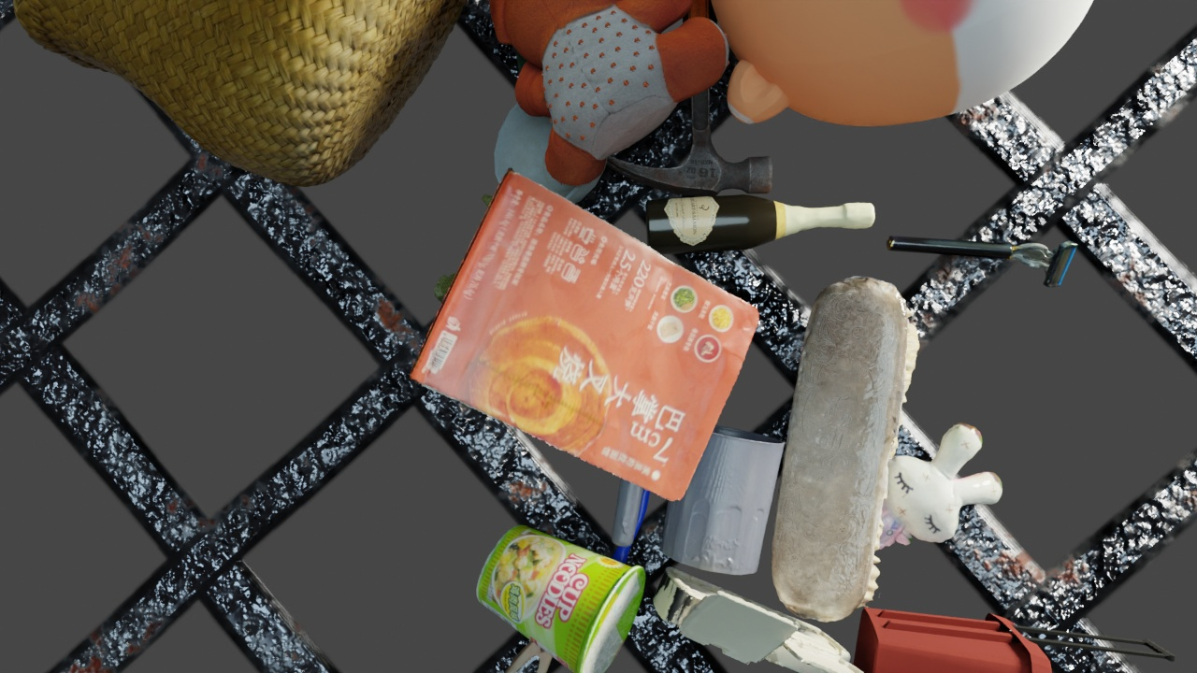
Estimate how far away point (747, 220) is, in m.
0.68
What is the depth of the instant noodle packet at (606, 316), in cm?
62.4
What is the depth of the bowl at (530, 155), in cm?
70.5
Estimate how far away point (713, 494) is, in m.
0.64
